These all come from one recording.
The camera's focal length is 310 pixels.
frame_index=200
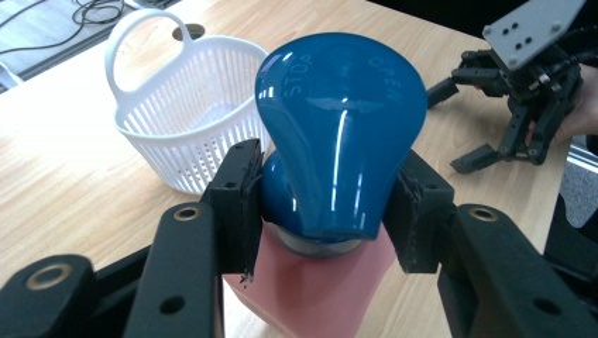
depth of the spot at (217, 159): 256 millimeters
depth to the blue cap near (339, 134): 72 millimeters
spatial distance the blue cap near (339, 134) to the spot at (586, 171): 1424 millimeters
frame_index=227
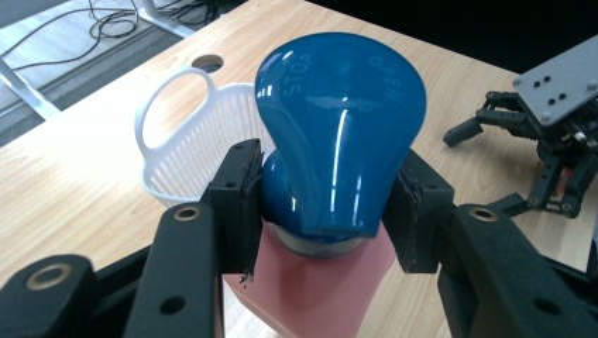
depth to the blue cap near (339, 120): 74 millimeters
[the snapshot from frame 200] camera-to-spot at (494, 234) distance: 66 millimeters
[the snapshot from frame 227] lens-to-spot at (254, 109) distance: 315 millimeters
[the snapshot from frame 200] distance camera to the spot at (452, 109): 375 millimeters
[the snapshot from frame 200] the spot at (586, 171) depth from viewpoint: 1078 millimeters
